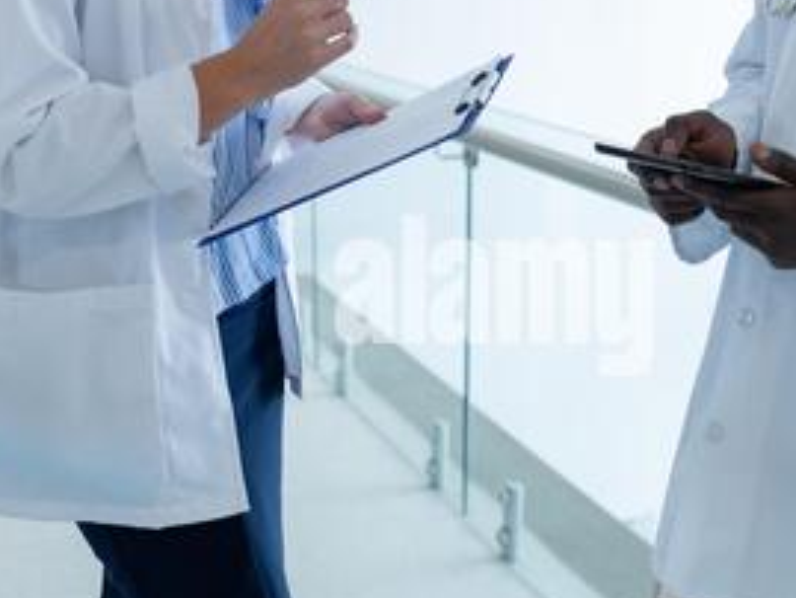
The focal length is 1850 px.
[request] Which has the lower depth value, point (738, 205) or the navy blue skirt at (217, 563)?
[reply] Point (738, 205)
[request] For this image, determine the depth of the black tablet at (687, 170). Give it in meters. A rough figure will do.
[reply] Roughly 1.57 meters
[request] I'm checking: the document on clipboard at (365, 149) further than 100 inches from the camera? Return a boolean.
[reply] False
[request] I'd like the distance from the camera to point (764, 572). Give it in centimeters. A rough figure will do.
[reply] Roughly 169 centimeters
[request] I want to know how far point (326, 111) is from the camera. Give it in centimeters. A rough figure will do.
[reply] Roughly 201 centimeters
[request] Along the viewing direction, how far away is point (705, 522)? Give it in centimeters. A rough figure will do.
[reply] Roughly 172 centimeters
